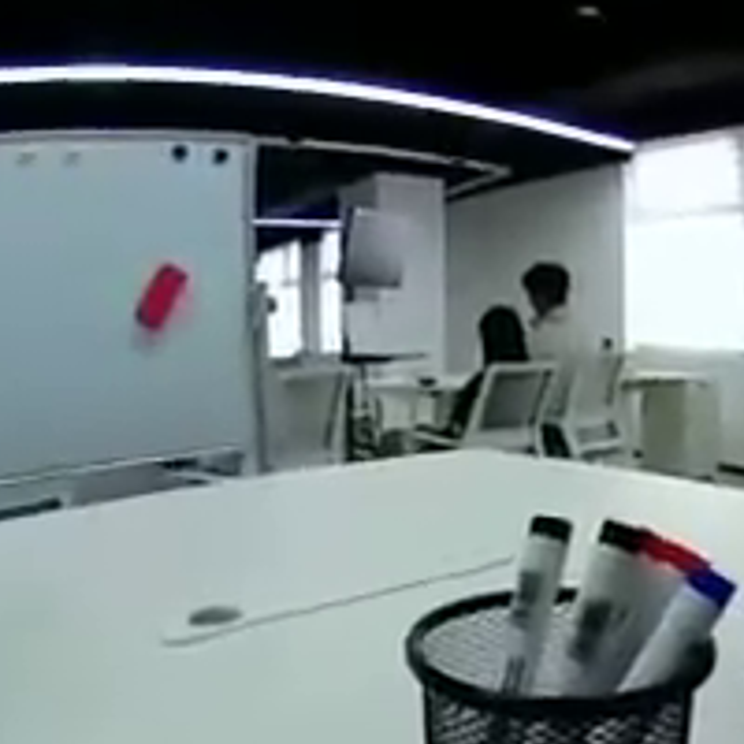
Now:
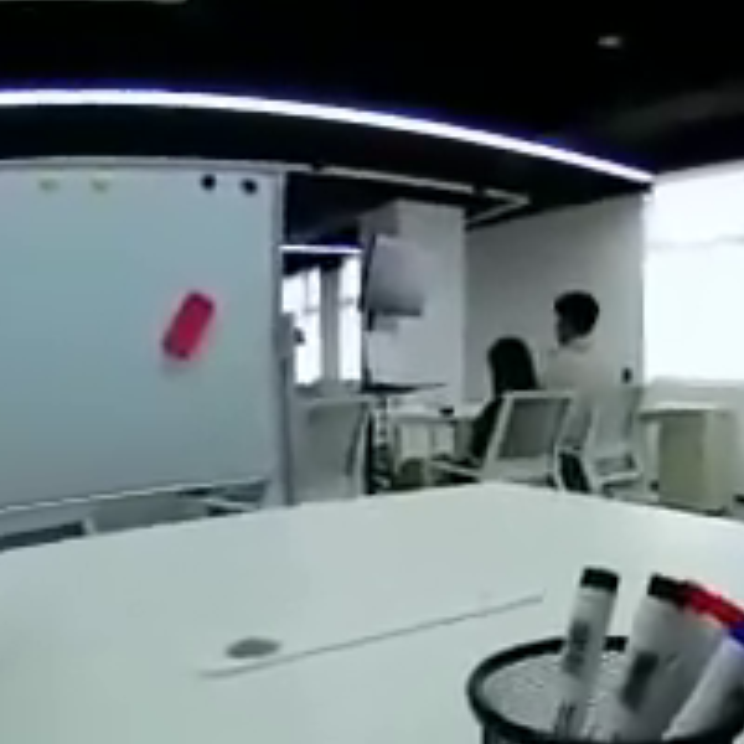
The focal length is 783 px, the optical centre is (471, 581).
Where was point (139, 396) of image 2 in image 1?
[112, 369]
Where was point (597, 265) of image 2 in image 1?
[578, 236]
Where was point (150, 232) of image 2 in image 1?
[121, 205]
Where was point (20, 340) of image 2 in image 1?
out of view
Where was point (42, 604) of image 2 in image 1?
[11, 578]
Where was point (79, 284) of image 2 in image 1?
[50, 258]
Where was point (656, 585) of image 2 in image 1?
[609, 532]
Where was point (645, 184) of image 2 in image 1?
[625, 153]
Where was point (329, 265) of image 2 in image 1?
[308, 239]
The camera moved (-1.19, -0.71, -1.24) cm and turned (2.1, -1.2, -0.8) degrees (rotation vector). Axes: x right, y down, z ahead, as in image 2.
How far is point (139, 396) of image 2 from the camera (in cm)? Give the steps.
In image 1: (112, 369)
Lens distortion: too large to triangulate
Estimated depth ≈ 129.1 cm
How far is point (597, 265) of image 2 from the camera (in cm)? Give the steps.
In image 1: (578, 236)
Lens distortion: too large to triangulate
Estimated depth ≈ 614.1 cm
